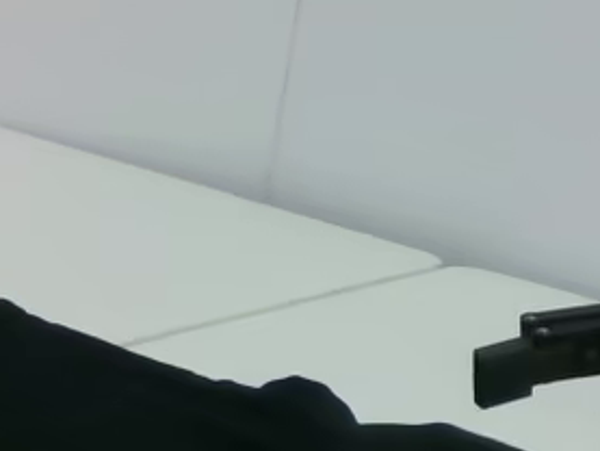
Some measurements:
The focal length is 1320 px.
camera-to-spot at column 44, row 44 distance: 43.0 in
distance between the pale wall panels at pixel column 516, row 14 and the spot at column 228, row 202: 9.8 in
the pale wall panels at pixel column 516, row 14 distance from lens: 35.4 in
lens-to-spot at column 479, row 241 distance: 36.6 in
the spot at column 358, row 168 depth estimate: 38.2 in
3D distance between the spot at column 494, row 313 and the spot at column 479, row 241: 5.0 in
depth to the spot at column 228, row 202: 39.2 in
